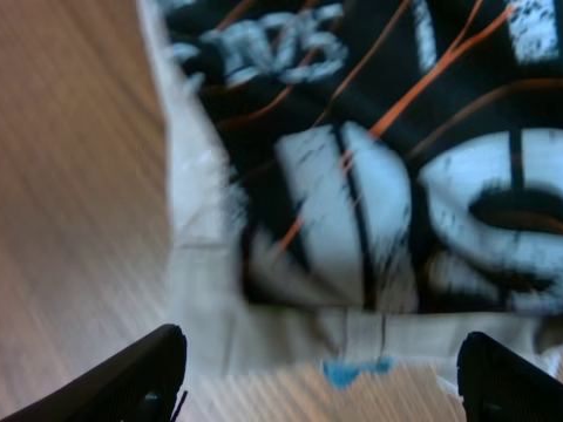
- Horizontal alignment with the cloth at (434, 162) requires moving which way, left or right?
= right
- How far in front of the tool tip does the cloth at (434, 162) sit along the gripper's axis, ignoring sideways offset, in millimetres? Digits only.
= 108
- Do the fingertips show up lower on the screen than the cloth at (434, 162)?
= yes
